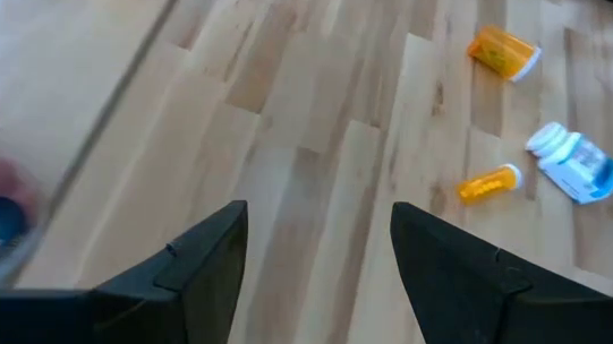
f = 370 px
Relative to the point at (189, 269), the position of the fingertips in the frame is higher.
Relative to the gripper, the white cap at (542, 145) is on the right.
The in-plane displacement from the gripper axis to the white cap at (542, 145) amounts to 25.8 cm to the right and 6.9 cm down.
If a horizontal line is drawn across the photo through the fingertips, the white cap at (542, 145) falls above it.
